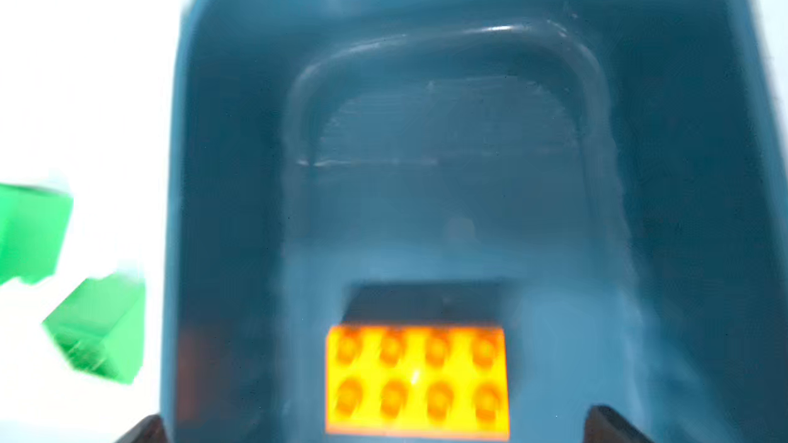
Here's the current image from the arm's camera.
Please tell me if, in the camera image, the end effector must shift up or down to be aimed at the dark teal rounded plastic tub at pixel [476, 129].
=> Up
Please report the left/right offset of the orange studded plastic brick at pixel [413, 381] from the gripper.
=> Right by 1.6 centimetres
Still short of the orange studded plastic brick at pixel [413, 381] after the jaws advance 2 centimetres straight ahead?
=> Yes
Operator check: the dark teal rounded plastic tub at pixel [476, 129] left or right of TCP?
=> Right
how much further does the gripper need to advance to be level with the dark teal rounded plastic tub at pixel [476, 129]
=> 10.7 centimetres
